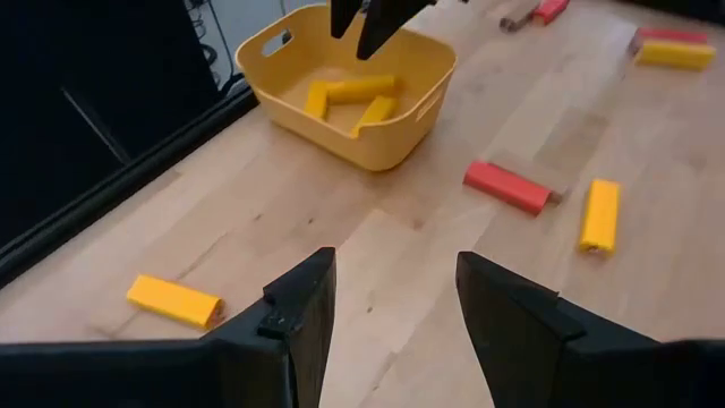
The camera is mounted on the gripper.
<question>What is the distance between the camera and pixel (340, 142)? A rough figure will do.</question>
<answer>The depth is 14 inches.</answer>
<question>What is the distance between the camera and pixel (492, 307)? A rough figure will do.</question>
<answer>The depth is 3 inches.</answer>
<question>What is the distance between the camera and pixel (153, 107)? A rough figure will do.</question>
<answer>The depth is 57 inches.</answer>
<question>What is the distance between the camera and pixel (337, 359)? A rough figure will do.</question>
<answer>The depth is 11 inches.</answer>
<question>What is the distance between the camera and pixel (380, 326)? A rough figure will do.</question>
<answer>The depth is 11 inches.</answer>
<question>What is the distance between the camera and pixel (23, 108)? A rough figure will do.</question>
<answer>The depth is 43 inches.</answer>
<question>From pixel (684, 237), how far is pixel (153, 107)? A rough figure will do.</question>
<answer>My estimate is 65 inches.</answer>
